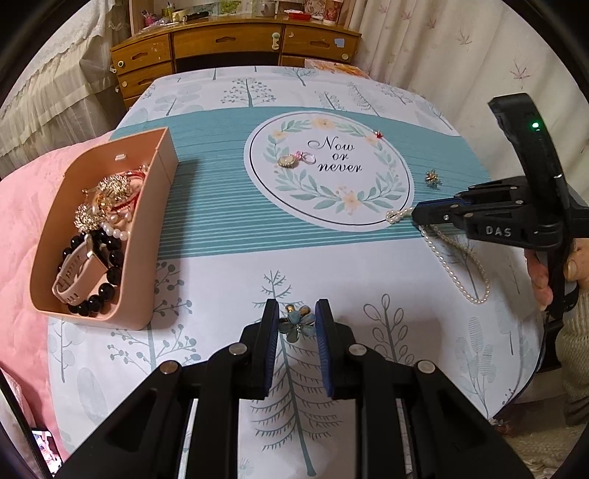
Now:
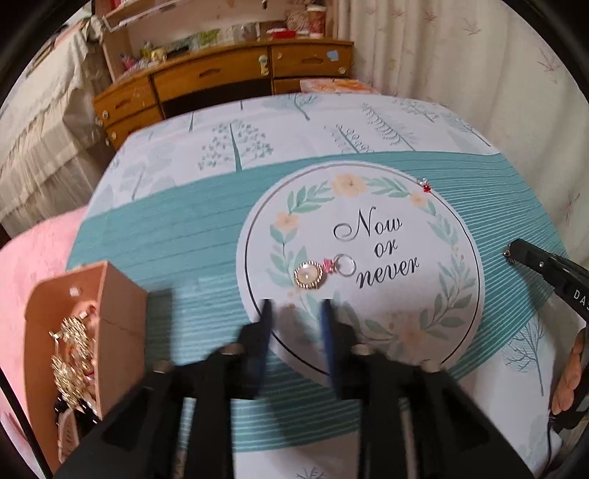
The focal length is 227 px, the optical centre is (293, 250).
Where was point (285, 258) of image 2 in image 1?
[275, 150]
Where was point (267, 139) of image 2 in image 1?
[272, 92]
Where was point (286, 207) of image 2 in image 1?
[280, 128]
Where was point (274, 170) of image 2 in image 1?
[275, 110]
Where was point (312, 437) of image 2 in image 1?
[279, 245]
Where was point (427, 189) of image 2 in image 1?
[379, 136]
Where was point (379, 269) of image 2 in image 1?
[333, 165]
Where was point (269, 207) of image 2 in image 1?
[269, 126]
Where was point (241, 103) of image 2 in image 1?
[255, 67]
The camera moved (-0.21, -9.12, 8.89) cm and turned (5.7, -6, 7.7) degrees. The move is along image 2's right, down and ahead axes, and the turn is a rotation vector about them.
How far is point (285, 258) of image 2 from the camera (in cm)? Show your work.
Same point in image 1: (275, 150)
Lens distortion: too large to triangulate
Depth ≈ 15.9 cm
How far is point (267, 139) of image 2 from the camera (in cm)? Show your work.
Same point in image 1: (272, 92)
Lens distortion: too large to triangulate
Depth ≈ 24.5 cm
